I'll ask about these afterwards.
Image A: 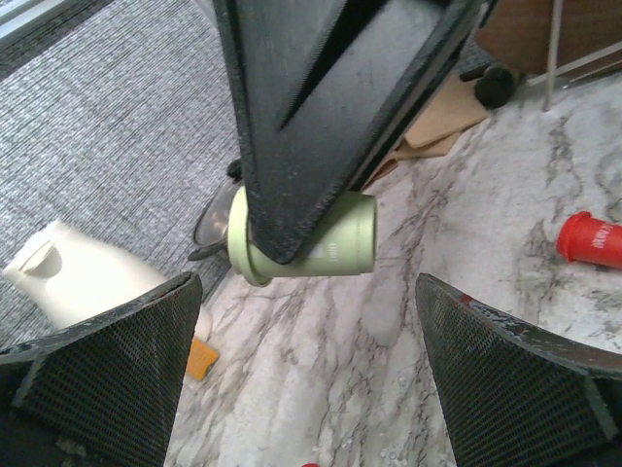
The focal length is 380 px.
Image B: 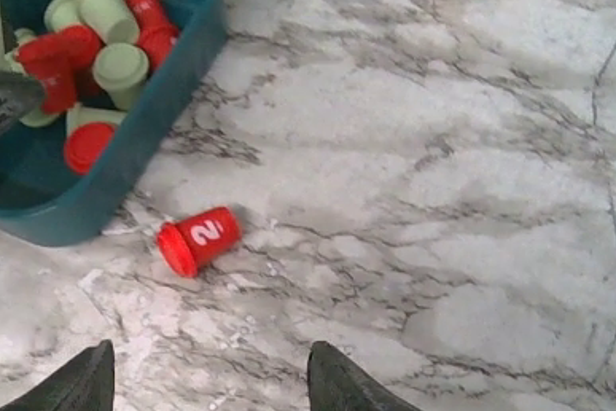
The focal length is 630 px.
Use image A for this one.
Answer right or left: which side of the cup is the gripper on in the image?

left

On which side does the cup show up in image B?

left

